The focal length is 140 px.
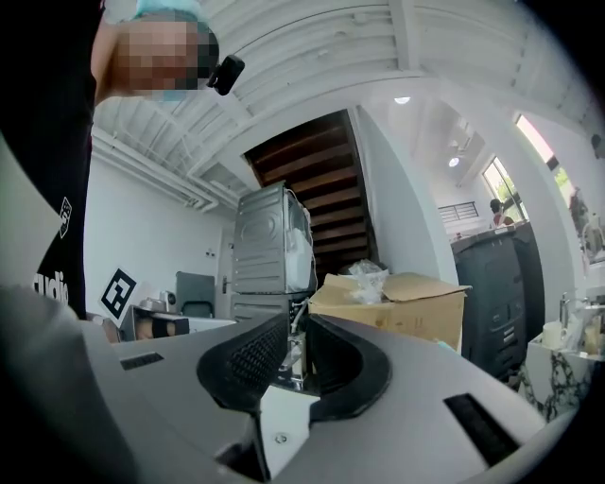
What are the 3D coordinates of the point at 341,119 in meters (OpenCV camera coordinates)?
(0.441, -1.351, 1.272)

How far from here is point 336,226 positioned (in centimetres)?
223.9

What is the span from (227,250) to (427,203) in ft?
9.717

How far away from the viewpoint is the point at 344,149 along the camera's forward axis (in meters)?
1.449

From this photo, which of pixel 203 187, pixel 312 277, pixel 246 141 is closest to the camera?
pixel 312 277

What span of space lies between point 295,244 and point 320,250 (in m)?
1.453

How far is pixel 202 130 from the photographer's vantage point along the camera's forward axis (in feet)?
4.093

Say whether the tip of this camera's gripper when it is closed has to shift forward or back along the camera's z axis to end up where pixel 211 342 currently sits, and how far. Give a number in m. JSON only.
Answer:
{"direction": "back", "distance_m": 0.056}

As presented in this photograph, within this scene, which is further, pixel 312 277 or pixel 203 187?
pixel 203 187

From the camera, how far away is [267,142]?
5.181 feet

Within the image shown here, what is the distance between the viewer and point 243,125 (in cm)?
112.8

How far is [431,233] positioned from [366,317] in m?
0.545

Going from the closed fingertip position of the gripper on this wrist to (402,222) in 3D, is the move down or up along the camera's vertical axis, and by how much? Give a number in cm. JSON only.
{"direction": "up", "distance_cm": 19.3}

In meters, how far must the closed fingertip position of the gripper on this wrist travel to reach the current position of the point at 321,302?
0.473

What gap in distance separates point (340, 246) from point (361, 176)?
3.794 ft

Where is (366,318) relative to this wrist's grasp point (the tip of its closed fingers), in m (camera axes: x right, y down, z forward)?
(0.208, 0.187, 0.286)

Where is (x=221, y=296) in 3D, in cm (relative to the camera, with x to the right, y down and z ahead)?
(-144.8, 99.5, 229.1)

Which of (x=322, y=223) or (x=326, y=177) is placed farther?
(x=322, y=223)

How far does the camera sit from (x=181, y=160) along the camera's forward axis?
1.522 meters

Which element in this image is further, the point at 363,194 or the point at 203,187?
the point at 203,187

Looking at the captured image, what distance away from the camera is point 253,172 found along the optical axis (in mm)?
1690

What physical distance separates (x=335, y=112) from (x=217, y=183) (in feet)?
5.759

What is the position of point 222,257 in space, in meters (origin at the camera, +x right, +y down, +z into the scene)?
(-1.499, 0.308, 2.492)

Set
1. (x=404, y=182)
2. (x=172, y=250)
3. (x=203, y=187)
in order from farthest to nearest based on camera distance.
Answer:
1. (x=203, y=187)
2. (x=172, y=250)
3. (x=404, y=182)

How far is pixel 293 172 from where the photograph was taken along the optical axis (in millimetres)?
1680

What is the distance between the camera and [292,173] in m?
1.695

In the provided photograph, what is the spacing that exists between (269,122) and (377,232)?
2.030m
